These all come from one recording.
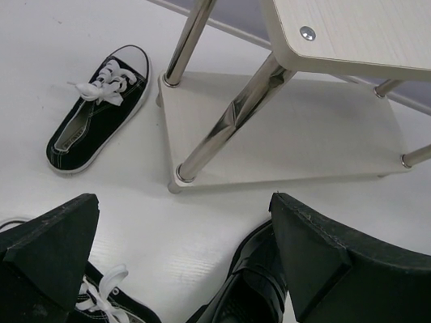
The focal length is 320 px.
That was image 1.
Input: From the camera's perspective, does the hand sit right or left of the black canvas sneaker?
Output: right
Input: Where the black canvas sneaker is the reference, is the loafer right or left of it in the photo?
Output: right
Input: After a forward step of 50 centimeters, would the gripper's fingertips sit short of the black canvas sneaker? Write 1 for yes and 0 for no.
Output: 0
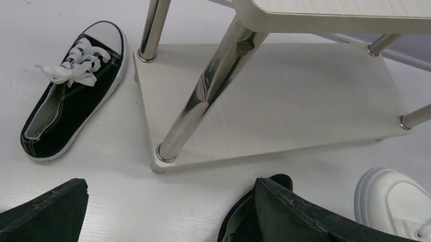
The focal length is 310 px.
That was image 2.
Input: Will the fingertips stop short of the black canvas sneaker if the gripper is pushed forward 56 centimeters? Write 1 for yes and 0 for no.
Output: 0
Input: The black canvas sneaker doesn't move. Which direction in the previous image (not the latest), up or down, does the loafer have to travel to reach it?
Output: up
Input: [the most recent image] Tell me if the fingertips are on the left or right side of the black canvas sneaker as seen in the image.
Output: right
